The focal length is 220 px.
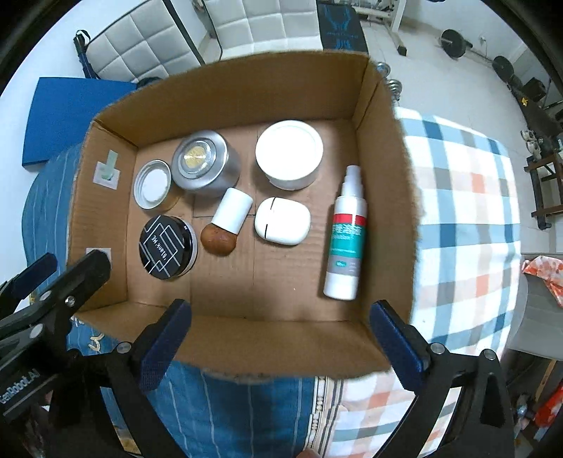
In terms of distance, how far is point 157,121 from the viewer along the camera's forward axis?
8.43 inches

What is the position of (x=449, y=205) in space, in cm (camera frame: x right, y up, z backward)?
(21.7, 4.3, -21.0)

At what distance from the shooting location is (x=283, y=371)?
12.6 centimetres

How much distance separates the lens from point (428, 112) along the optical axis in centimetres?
90.2

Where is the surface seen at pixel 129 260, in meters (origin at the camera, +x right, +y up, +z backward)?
(-0.219, -0.032, -0.262)

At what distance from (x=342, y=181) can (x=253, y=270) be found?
0.14 metres

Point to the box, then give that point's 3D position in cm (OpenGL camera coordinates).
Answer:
[282, 348], at (0.2, -9.0, -16.2)

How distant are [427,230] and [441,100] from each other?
1415 millimetres

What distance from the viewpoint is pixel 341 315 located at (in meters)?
0.22

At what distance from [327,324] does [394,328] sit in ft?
0.47

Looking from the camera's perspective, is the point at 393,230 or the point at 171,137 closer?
the point at 393,230

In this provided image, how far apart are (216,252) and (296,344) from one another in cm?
13.8

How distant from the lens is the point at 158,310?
0.777 ft

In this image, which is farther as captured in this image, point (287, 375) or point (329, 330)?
point (329, 330)

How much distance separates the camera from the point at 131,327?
0.17 meters

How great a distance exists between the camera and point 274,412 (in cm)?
22.9

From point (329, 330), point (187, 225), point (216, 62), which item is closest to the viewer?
point (216, 62)

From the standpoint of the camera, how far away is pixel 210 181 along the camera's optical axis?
200 mm
